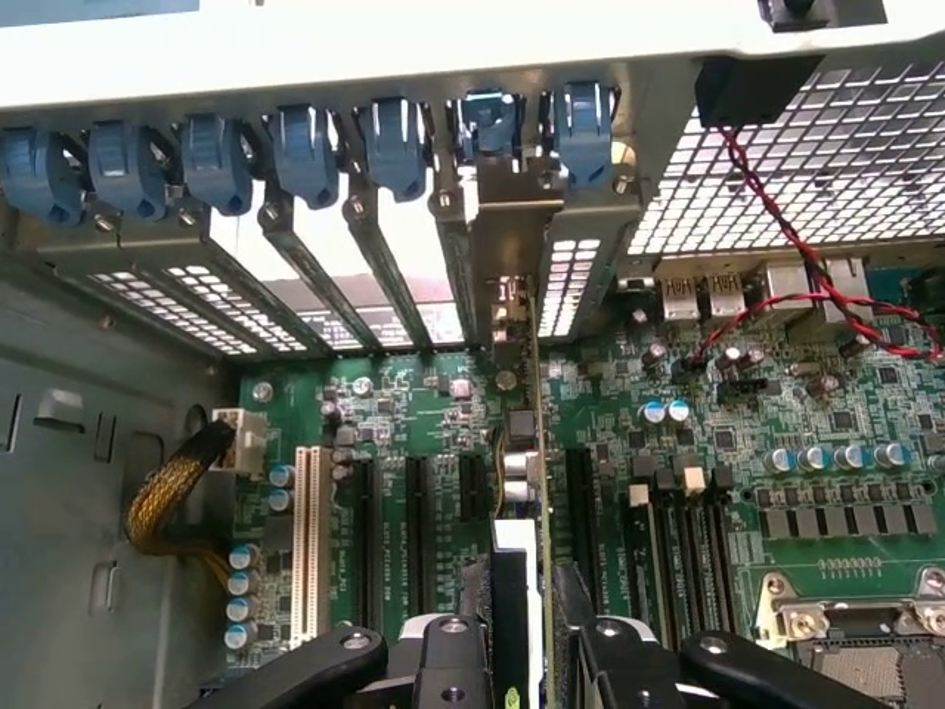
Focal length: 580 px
Which direction, right or left, would you tug the blue latch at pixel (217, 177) to get it farther from the middle of the image? -> left
Assuming grippers parked at each side edge of the image and the closer one picks things up, will the right gripper pick up the large green motherboard at pixel (799, 480)? -> yes
Would it be wrong to say the blue latch is in the right half of the picture? -> yes
